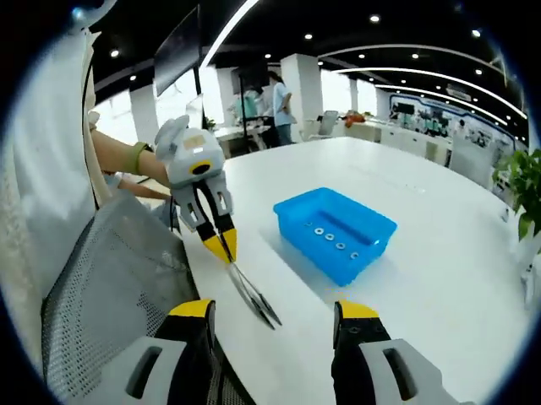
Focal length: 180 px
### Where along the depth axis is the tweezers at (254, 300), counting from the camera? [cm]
Roughly 20.5 cm.

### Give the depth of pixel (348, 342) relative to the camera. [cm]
Roughly 5.8 cm.

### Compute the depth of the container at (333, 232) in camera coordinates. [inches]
Roughly 11.6 in.

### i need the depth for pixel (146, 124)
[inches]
Roughly 113.3 in.

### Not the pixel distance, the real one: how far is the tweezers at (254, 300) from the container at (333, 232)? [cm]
Roughly 17.5 cm.

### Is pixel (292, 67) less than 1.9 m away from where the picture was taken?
No.

